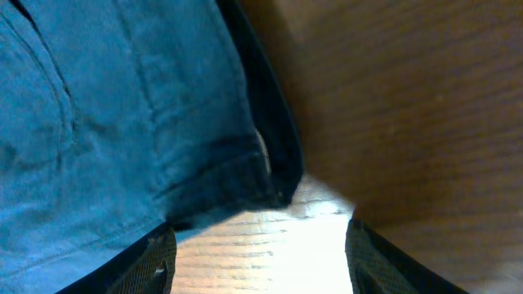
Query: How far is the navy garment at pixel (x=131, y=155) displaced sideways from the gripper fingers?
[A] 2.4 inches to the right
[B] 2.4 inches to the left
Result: B
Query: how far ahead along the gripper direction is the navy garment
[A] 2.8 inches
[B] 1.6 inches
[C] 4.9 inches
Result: B
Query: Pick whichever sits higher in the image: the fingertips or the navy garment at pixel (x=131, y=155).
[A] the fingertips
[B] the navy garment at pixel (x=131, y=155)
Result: B
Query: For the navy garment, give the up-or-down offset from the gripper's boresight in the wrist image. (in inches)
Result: 0.6 inches up
